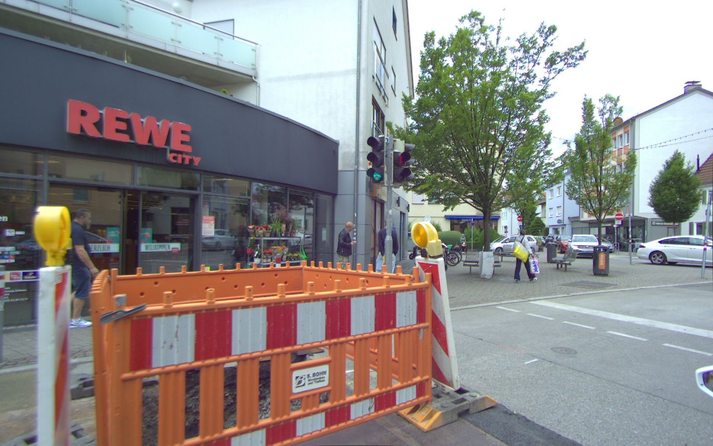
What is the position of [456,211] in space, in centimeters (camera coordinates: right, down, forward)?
(997, -143, 3756)

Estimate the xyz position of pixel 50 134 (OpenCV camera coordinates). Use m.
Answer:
(-5.13, -1.45, 6.07)

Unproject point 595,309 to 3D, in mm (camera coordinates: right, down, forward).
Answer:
(4412, 1504, 6842)

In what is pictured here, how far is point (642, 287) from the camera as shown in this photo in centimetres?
944

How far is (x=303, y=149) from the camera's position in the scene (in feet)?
34.8

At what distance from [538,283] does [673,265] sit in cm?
1040

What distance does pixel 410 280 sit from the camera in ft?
36.5

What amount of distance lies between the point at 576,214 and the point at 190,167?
1879 inches

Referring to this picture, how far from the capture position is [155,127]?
7.04m

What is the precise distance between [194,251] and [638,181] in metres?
38.7

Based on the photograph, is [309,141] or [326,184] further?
[326,184]

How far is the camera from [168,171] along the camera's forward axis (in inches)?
314

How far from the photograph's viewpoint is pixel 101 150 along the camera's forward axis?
6.56m

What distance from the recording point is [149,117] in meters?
7.01

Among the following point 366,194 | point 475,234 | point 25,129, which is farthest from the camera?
point 475,234

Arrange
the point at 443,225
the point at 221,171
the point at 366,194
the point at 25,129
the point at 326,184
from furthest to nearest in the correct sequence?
the point at 443,225 → the point at 366,194 → the point at 326,184 → the point at 221,171 → the point at 25,129

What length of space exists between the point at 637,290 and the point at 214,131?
35.5 ft

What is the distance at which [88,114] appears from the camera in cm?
634

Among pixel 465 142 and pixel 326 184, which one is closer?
pixel 465 142

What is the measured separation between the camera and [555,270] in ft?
44.6

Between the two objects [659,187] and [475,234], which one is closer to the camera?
[659,187]

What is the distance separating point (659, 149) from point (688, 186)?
9.77m

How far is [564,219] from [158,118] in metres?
55.2
